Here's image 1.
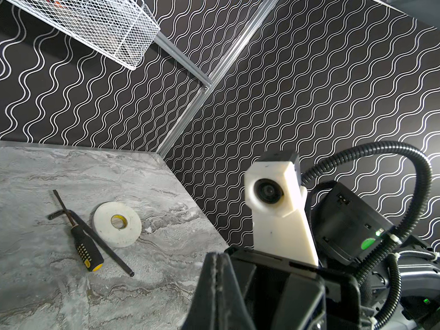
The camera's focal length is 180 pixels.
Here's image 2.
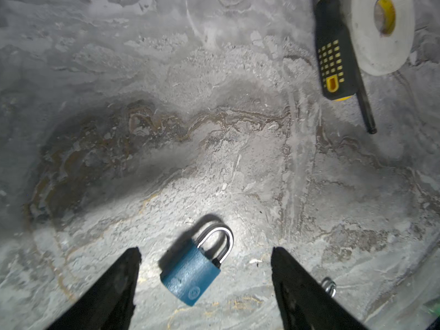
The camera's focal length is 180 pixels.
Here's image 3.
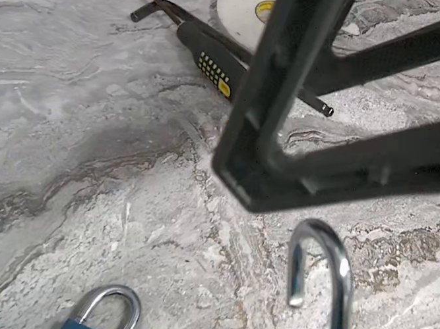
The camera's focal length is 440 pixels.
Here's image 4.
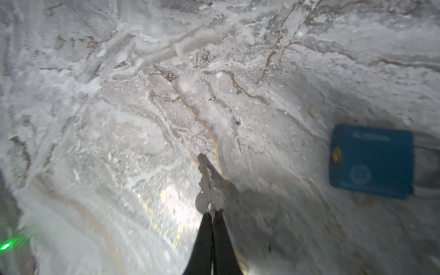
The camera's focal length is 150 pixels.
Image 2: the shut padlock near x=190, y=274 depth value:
14.6 centimeters
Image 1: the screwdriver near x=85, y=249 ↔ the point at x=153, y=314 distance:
18.4 centimeters
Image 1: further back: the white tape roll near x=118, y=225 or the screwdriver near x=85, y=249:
The white tape roll
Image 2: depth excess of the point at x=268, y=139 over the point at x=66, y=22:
7.2 centimeters
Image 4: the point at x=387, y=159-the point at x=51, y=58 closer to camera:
The point at x=387, y=159
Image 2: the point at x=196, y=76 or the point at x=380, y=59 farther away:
The point at x=380, y=59
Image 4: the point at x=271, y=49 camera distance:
12.1 centimeters
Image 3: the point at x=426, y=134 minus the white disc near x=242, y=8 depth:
-36.9 centimeters
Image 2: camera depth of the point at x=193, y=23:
14.2 centimeters
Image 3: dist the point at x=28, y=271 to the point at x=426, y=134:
27.2 centimeters
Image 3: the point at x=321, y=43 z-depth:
7.1 centimeters
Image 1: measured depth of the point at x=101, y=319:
32.9 centimeters
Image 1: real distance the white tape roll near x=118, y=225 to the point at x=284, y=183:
47.9 centimeters
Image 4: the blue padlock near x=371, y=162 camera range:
8.8 centimeters
